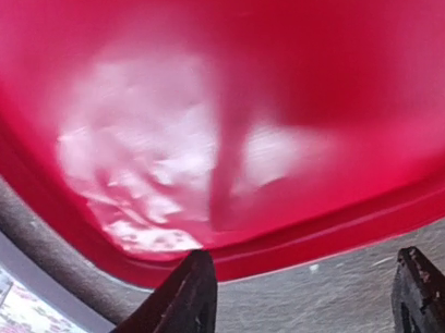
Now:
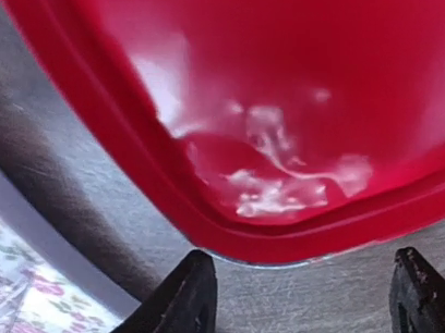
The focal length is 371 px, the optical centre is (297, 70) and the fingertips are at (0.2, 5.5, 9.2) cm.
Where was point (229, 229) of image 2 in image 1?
[134, 262]
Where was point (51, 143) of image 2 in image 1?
[7, 194]
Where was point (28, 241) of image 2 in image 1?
out of view
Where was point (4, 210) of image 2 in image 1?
out of view
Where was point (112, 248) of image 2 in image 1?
[61, 267]
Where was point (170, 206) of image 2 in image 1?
[87, 246]
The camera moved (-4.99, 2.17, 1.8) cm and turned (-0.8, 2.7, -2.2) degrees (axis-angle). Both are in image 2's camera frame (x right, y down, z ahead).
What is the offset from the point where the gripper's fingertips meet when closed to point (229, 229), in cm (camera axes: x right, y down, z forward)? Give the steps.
In image 1: (134, 262)
Lens distortion: too large to triangulate
Depth ≈ 8.8 cm
Right of the camera ≈ -1.8 cm
Down from the camera ≈ 4.1 cm
From the fingertips = (right, down, depth) − fingertips = (-1.8, 4.1, 8.8) − (0.2, 5.5, 9.2) = (-2.0, -1.4, -0.4) cm
If I closed now, would that point be between the fingertips? maybe
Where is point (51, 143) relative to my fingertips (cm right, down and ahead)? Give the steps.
In image 1: (7, 194)
Lens distortion: too large to triangulate
Depth ≈ 8.0 cm
Right of the camera ≈ -6.3 cm
Down from the camera ≈ 1.9 cm
From the fingertips = (right, down, depth) − fingertips = (-6.3, 1.9, 8.0) − (0.2, 5.5, 9.2) = (-6.5, -3.6, -1.2) cm
If I closed now, would that point be between the fingertips? no
